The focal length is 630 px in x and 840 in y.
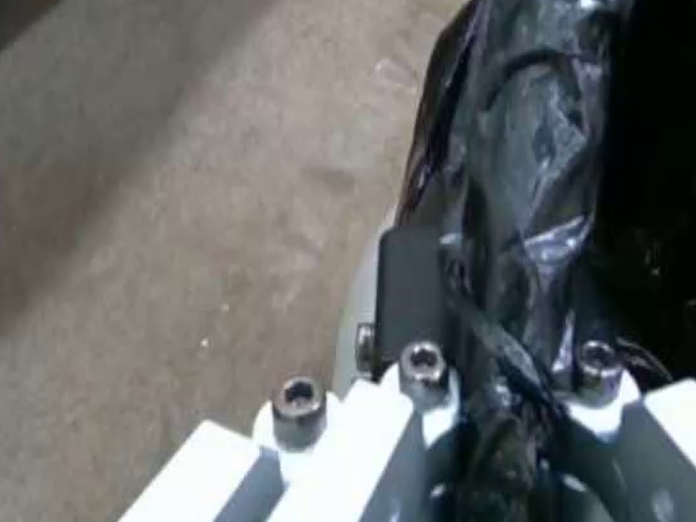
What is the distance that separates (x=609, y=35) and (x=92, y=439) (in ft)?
1.504

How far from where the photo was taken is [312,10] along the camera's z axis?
2.414 feet

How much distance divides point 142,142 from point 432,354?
0.550 metres

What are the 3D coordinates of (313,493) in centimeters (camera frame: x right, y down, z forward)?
(-0.4, 2.0, 7.6)

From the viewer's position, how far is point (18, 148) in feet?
1.858

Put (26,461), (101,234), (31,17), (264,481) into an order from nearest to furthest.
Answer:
1. (264,481)
2. (26,461)
3. (101,234)
4. (31,17)

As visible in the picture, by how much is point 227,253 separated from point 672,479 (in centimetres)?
52.2

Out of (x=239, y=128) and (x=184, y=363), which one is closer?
(x=184, y=363)

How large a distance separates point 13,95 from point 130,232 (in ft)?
0.487

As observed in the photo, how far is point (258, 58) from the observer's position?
684mm

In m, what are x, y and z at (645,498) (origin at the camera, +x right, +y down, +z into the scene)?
(0.040, 0.024, 0.082)

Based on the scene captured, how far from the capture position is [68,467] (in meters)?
0.472

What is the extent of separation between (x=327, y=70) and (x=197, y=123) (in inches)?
6.14

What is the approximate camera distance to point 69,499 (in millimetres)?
464

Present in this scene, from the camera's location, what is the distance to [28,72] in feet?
1.972

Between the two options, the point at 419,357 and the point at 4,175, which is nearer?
the point at 419,357

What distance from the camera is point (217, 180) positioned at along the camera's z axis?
60.5 centimetres

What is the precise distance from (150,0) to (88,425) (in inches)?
13.89

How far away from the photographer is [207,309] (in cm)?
54.9

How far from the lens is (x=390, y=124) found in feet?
2.271

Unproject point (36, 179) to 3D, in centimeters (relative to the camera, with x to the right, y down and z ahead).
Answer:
(-26.3, -5.3, 55.9)

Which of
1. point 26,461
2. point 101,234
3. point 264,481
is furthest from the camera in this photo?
point 101,234
